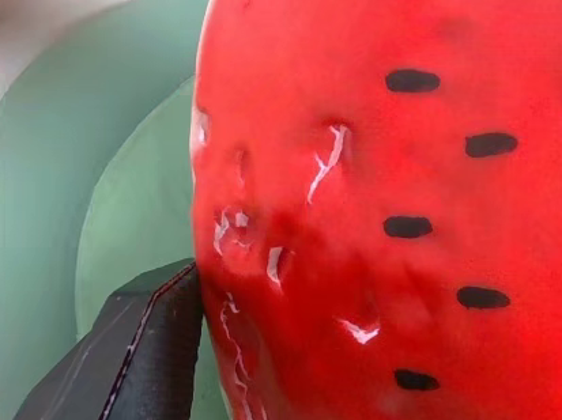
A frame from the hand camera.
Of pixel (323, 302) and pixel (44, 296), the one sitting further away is pixel (44, 296).
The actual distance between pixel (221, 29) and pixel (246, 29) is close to 6 mm.
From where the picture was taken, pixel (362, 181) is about 65 mm away.
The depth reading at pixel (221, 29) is 83 mm.
